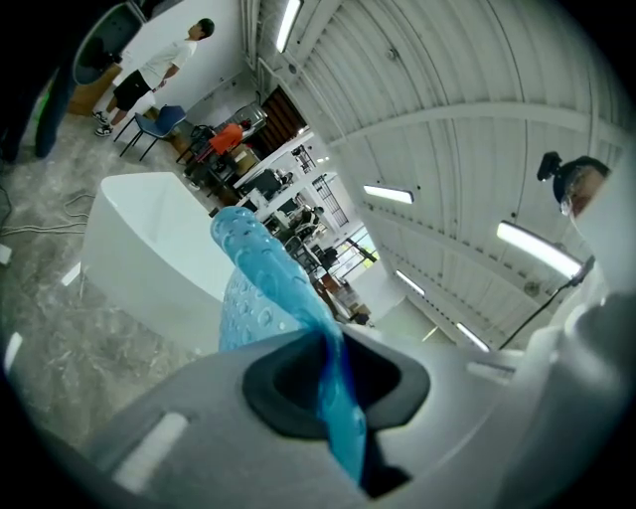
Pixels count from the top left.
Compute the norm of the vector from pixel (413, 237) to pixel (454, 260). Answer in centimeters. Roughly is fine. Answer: About 107 cm.
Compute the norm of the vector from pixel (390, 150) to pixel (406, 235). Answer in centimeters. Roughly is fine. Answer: About 207 cm.
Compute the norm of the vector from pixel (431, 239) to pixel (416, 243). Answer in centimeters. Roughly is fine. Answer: About 94 cm.
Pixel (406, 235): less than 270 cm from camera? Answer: No.
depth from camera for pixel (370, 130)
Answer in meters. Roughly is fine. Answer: About 1.82 m.
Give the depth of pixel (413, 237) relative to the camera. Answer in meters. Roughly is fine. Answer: About 3.19 m.
